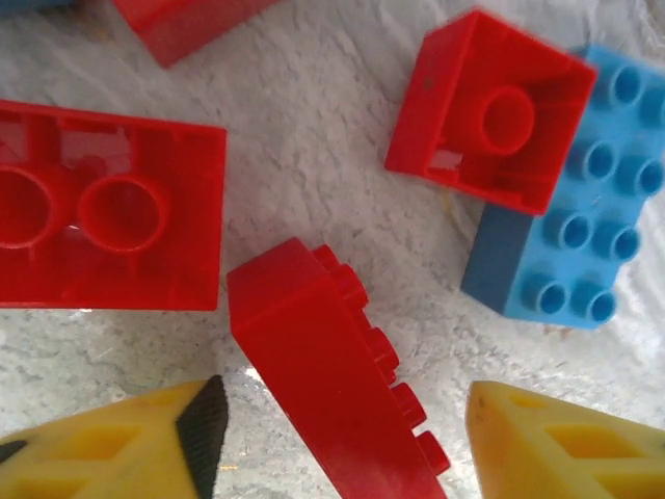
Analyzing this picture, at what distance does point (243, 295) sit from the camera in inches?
3.10

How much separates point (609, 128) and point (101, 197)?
0.106m

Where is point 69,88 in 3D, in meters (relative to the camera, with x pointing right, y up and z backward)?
(-0.052, 0.031, -0.078)

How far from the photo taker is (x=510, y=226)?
0.327 feet

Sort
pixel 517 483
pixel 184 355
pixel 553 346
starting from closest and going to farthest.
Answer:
1. pixel 517 483
2. pixel 184 355
3. pixel 553 346

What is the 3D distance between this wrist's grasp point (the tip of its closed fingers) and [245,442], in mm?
34

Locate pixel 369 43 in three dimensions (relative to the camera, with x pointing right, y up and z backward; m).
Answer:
(0.007, 0.047, -0.092)

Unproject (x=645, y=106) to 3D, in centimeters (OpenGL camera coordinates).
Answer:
(7.1, 3.3, -9.3)

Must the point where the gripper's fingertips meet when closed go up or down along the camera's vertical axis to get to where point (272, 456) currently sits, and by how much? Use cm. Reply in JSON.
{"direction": "down", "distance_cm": 2.2}

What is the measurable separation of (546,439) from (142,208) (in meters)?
0.077

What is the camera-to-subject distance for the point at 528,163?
9.0 centimetres

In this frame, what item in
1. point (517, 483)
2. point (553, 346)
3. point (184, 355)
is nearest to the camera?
point (517, 483)

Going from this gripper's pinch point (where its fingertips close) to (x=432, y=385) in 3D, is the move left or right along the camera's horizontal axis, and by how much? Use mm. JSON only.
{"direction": "right", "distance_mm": 27}

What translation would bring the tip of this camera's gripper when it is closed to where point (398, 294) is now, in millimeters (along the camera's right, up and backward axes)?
(15, 23, -17)

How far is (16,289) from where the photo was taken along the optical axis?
6.4 centimetres

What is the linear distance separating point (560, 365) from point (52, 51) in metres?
0.158

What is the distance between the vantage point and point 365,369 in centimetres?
7.4

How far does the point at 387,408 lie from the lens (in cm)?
7.7

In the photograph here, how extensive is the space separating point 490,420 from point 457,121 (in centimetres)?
5.9

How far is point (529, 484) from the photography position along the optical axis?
6.3 centimetres

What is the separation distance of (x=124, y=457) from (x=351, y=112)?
7.9 cm

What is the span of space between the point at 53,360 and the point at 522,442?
0.096 m

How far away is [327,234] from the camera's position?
0.100 meters

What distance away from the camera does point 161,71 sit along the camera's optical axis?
82 millimetres

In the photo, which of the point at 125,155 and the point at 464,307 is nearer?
the point at 125,155

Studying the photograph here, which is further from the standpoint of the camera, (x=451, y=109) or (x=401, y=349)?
(x=401, y=349)

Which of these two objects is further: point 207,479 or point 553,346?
point 553,346
